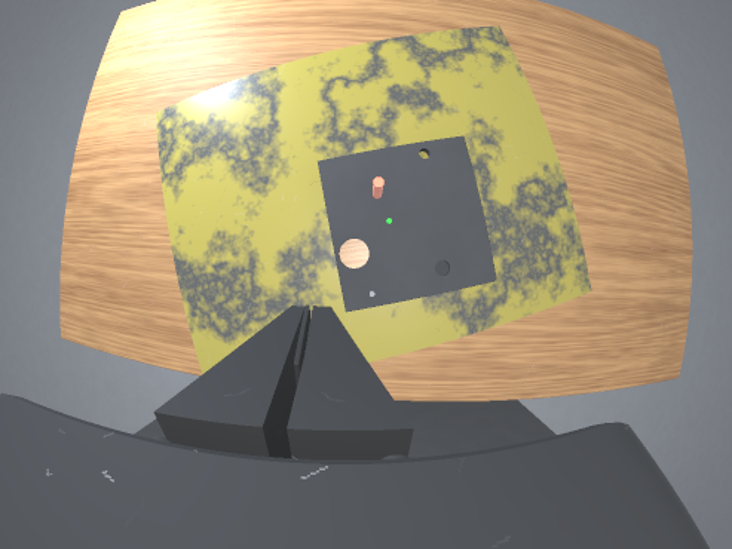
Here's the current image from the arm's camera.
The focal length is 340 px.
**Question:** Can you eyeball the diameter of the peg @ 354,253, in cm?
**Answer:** 3.1

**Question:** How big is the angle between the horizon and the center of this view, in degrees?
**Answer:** 89

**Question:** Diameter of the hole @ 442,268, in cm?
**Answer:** 1.9

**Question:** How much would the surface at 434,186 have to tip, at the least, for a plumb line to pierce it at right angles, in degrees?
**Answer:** 0

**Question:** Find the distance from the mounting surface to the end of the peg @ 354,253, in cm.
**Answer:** 3.7

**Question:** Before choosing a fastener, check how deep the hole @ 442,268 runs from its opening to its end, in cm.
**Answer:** 0.8

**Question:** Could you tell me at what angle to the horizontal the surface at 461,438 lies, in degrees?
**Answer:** 90

